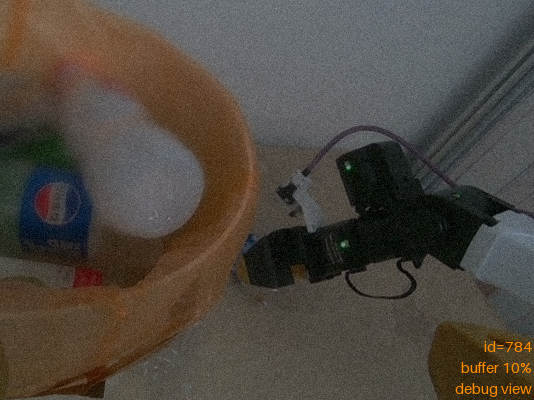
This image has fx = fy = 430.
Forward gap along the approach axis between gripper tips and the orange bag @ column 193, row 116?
24.8 centimeters.

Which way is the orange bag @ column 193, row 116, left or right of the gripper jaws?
Easy: left.

